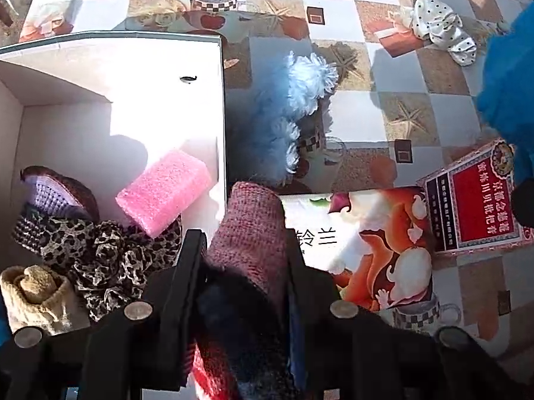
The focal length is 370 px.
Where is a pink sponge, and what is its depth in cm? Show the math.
Pixel: (156, 198)
Edge pixels: (132, 219), (198, 159)
Apparent span = √((198 − 132)² + (219 − 159)²) = 89 px
Physical span ≈ 7.0 cm
Distance = focal length × physical span ÷ apparent span = 370 × 7.0 ÷ 89 = 29.1 cm
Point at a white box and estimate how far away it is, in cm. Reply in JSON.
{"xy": [90, 106], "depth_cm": 32.9}
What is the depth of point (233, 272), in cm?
8.9
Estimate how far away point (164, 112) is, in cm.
33.1
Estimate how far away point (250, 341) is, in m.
0.077
